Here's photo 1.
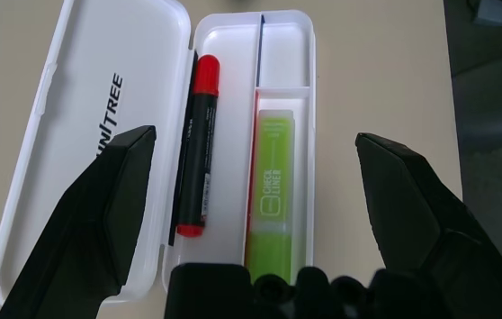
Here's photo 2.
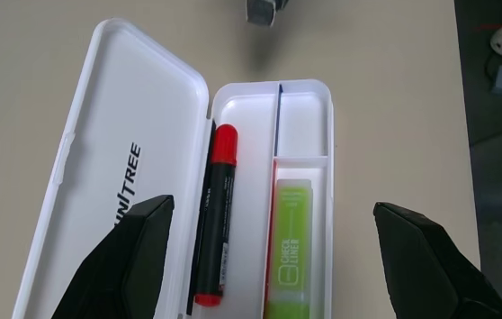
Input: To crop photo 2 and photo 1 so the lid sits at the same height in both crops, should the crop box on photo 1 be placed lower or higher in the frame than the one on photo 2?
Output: higher
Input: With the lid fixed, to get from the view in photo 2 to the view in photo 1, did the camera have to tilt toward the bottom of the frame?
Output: yes
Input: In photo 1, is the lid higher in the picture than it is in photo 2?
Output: yes
